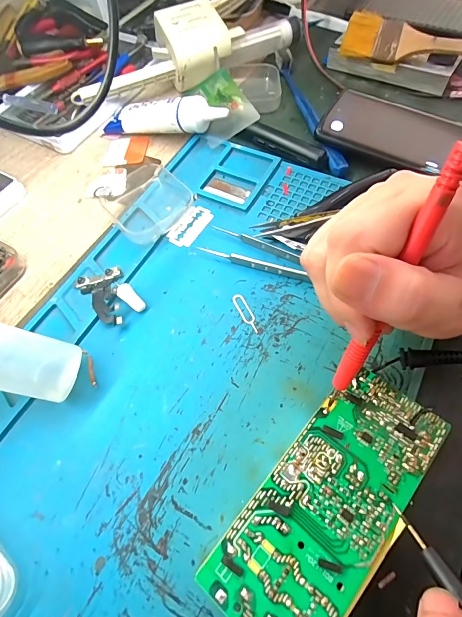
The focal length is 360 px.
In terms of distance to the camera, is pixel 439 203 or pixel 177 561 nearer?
pixel 439 203

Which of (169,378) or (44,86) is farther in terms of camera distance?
(44,86)

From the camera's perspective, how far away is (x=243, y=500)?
0.633 feet

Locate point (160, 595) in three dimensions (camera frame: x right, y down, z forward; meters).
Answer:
(-0.035, 0.141, 0.175)

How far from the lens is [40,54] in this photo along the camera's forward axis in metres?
0.382

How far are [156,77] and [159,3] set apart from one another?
0.199 m

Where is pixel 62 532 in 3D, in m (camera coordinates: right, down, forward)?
(-0.090, 0.120, 0.191)

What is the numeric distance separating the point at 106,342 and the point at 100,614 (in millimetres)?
145

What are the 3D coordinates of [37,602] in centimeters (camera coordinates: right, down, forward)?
(-9.6, 14.5, 17.6)

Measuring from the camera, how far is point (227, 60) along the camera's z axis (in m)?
0.370

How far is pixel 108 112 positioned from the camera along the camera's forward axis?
37.3cm

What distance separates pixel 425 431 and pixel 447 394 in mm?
48

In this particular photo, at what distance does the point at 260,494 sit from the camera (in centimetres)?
17.4

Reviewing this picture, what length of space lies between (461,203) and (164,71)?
1.115 feet

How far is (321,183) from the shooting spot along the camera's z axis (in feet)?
0.999

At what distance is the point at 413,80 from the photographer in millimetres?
354

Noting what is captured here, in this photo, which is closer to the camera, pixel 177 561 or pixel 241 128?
pixel 177 561

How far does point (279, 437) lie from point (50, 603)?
0.141 meters

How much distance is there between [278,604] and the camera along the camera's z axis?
15.2 centimetres

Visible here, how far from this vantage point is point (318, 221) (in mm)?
269

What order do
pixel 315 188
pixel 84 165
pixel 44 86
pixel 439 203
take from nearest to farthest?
1. pixel 439 203
2. pixel 315 188
3. pixel 84 165
4. pixel 44 86

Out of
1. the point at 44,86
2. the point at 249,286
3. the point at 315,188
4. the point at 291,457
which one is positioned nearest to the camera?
the point at 291,457

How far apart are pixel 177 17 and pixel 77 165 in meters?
0.178
